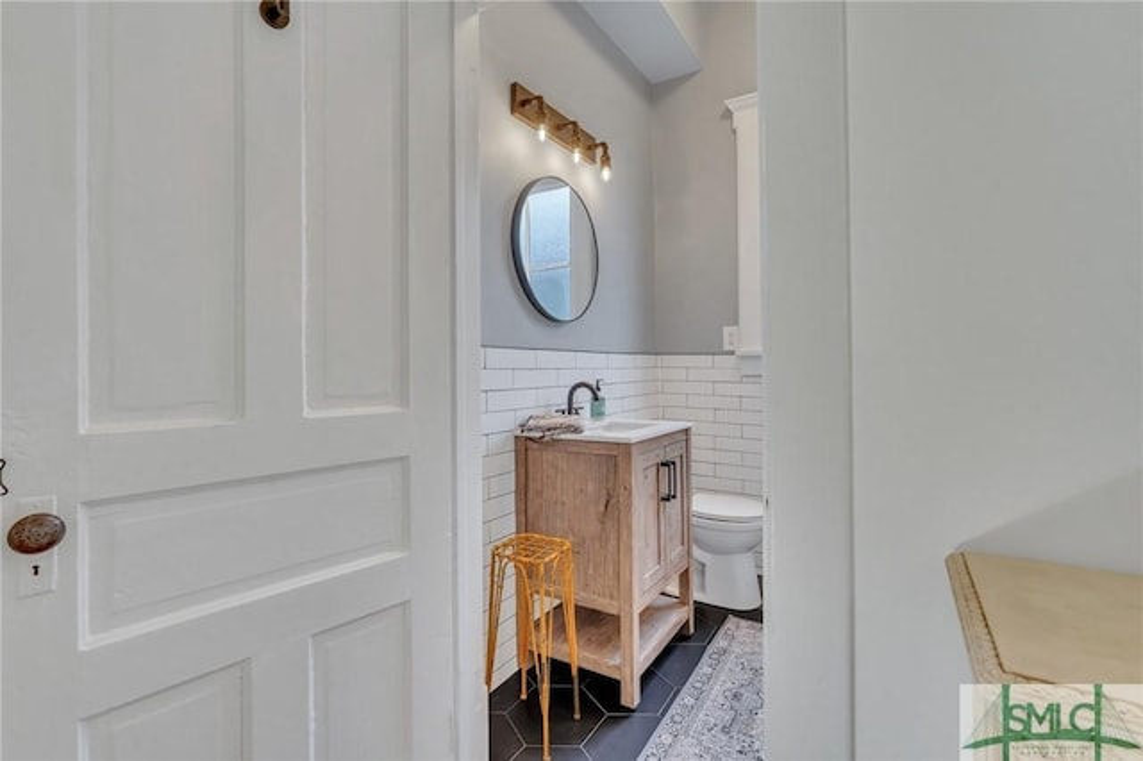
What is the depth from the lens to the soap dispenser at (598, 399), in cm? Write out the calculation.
Edges: (598, 378), (598, 419)
Actual size across the view ~ 18.4 cm
Size in the image = 419 - 378 = 41 px
Focal length ~ 520 px
Depth = focal length * actual size / size in the image = 520 * 18.4 / 41 = 233.4 cm
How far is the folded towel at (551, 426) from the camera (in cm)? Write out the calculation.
Edges: (519, 428), (584, 422)
Actual size across the view ~ 24.4 cm
Size in the image = sqrt((584 - 519)**2 + (428 - 422)**2) = 65 px
Depth = focal length * actual size / size in the image = 520 * 24.4 / 65 = 195.2 cm
